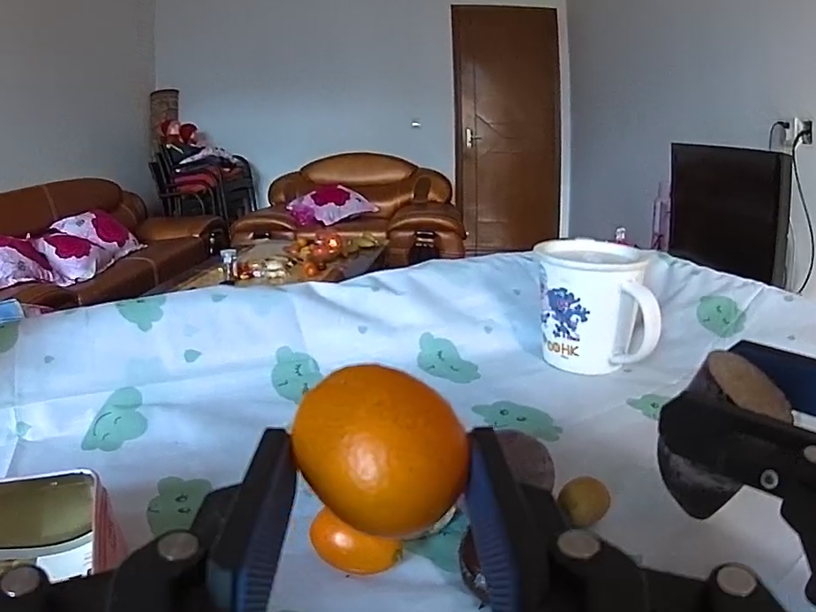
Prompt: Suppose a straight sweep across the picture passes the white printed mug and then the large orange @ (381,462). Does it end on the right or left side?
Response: left

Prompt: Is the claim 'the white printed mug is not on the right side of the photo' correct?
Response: no

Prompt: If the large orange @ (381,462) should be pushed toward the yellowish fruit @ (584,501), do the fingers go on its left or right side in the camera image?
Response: left

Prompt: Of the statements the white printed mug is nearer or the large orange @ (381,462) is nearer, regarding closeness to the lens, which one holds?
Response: the large orange is nearer

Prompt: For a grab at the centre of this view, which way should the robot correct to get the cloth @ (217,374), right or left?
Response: left

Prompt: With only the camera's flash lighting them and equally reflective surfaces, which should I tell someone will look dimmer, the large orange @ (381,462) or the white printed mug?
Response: the white printed mug

